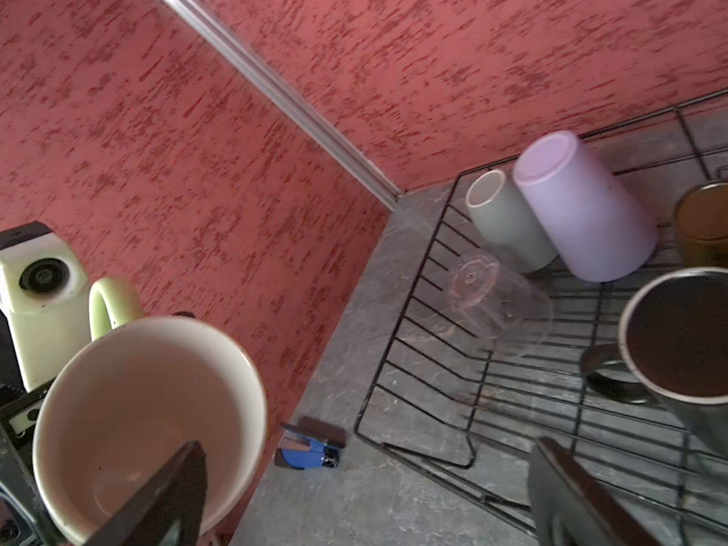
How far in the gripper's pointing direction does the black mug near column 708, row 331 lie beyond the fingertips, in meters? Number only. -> 0.11
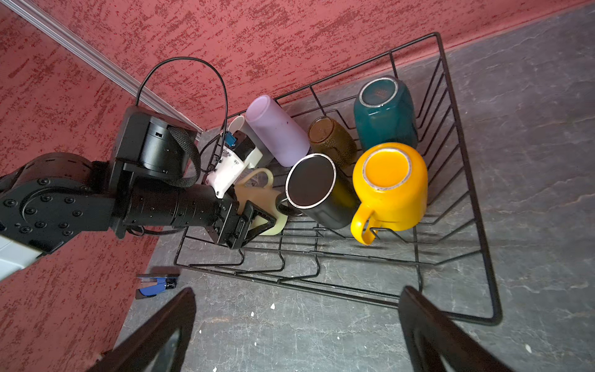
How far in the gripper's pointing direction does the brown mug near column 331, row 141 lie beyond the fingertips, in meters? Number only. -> 0.26
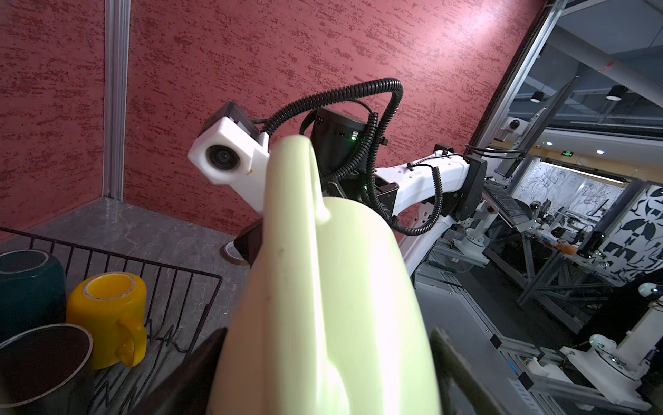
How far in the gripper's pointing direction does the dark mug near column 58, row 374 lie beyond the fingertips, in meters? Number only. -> 0.08
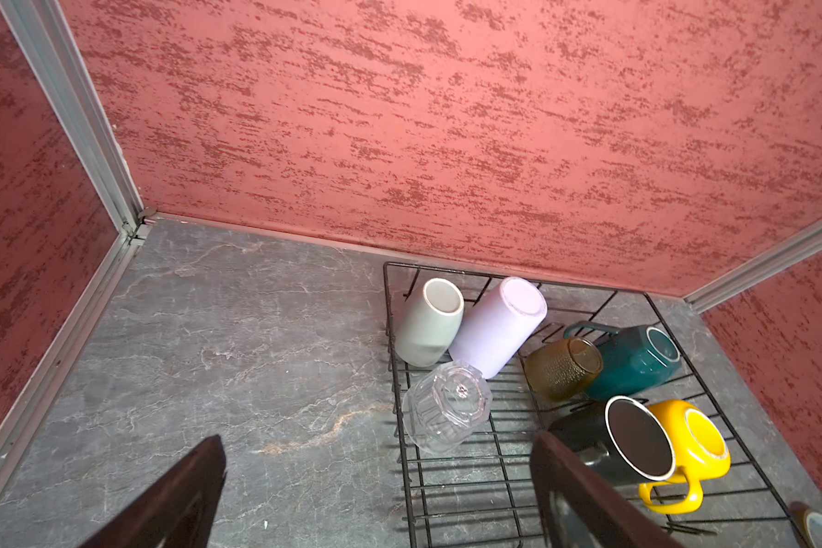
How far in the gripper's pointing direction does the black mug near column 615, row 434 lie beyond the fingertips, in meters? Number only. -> 0.16
